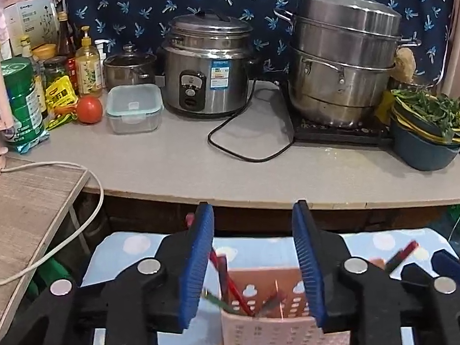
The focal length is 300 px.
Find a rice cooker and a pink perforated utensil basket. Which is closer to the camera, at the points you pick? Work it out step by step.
Rice cooker: at (207, 76), depth ≈ 75.2 cm
Pink perforated utensil basket: at (280, 326), depth ≈ 25.1 cm
Comparison: 25.1 < 75.2
Closer: pink perforated utensil basket
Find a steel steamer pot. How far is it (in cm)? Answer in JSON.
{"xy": [344, 62], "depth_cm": 66.1}
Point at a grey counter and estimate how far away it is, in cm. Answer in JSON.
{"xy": [300, 174], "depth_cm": 64.4}
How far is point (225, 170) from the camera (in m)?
0.634
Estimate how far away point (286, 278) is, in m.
0.307
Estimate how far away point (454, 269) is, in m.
0.152
